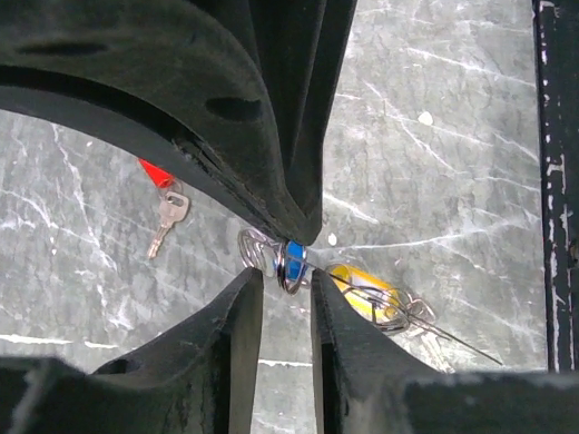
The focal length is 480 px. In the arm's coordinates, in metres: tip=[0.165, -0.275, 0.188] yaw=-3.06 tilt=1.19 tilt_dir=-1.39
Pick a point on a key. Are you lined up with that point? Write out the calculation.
Key: at (173, 208)
Spot straight below the gripper: (285, 276)
Offset right in the image ≈ -0.143 m
Offset up in the image ≈ 0.087 m
Image right, in the arm's axes = (cos(yaw), sin(yaw)) = (cos(-3.06), sin(-3.06)) = (-0.997, -0.082)
Image up, in the arm's axes = (-sin(yaw), cos(yaw)) = (0.082, -0.997)
Move = offset right * image right + offset up * image up = -0.143 * (-0.997, -0.082) + 0.087 * (0.082, -0.997) = (0.150, -0.075) m
Target = tip + move = (0.165, -0.275) + (0.150, -0.075) = (0.315, -0.350) m
Distance to move = sqrt(0.150^2 + (-0.075)^2) = 0.168 m
Lined up (within 0.02 m)? 0.168 >= 0.02, so no
